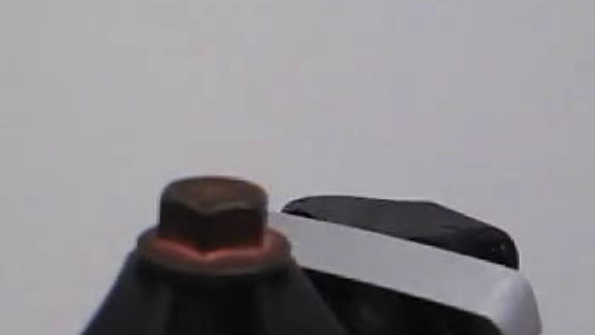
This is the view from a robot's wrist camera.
How wide should I open the fingers to get around the rusty hex-headed steel bolt @ (212,213)? In cm, please.
Answer: My estimate is 1.4 cm.
